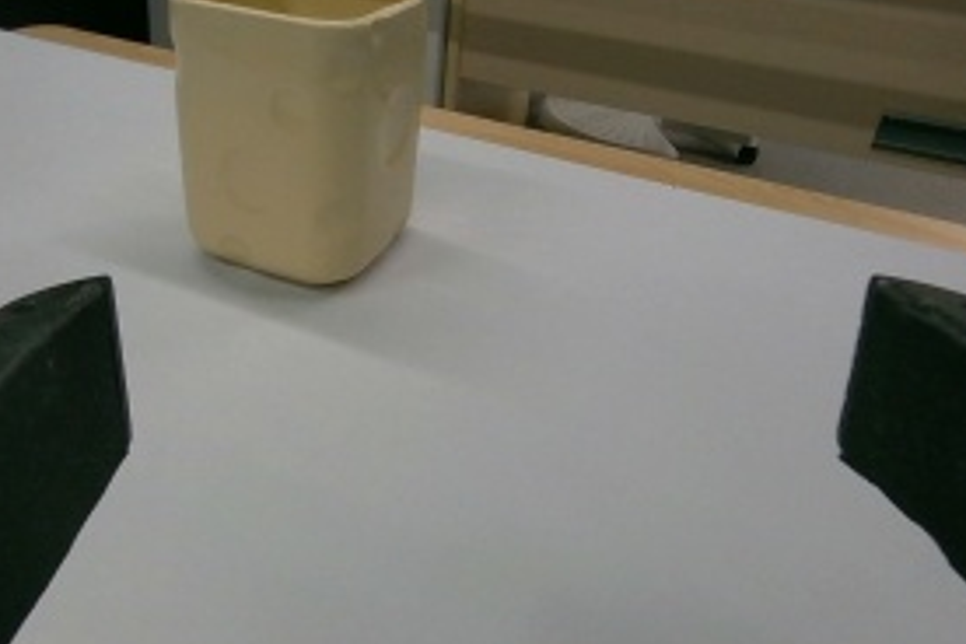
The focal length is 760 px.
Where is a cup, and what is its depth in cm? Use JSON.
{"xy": [299, 120], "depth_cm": 26.9}
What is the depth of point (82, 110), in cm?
47.5
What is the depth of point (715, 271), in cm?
34.5
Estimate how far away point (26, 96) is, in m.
0.489
